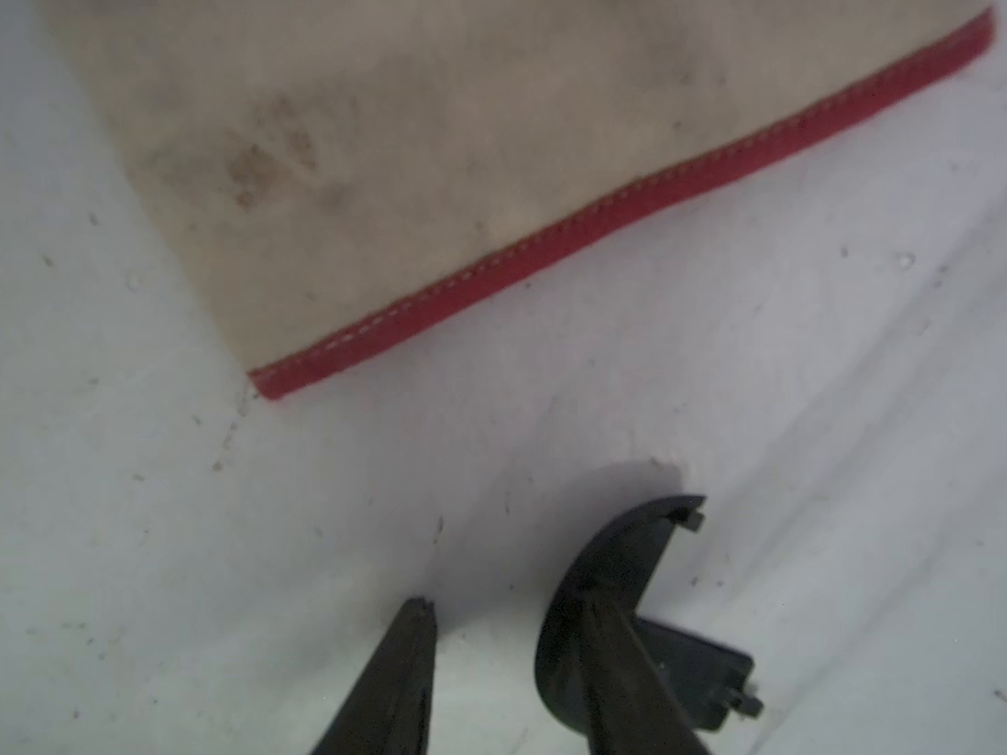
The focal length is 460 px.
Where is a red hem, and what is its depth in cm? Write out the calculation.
Location: (706, 172)
Edges: (258, 390), (994, 31)
Size in pixels = √((994 - 258)² + (390 - 31)²) = 819 px
Actual size ≈ 12.8 cm
Depth = focal length · actual size / size in pixels = 460 · 12.8 / 819 = 7.2 cm
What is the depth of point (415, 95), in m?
0.070
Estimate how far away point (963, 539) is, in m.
0.101
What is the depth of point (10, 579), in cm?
9.1
